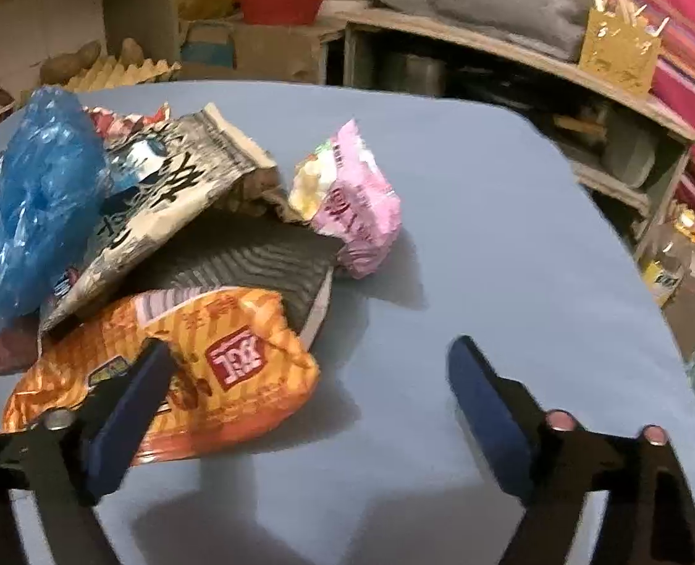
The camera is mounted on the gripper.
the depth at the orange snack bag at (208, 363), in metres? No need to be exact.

0.12 m

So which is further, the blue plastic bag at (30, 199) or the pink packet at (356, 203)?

The pink packet

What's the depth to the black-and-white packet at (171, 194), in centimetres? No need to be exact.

12 cm

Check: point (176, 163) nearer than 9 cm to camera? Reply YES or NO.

NO

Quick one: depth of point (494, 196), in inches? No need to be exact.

11 in

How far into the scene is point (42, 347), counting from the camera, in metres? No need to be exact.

0.12 m

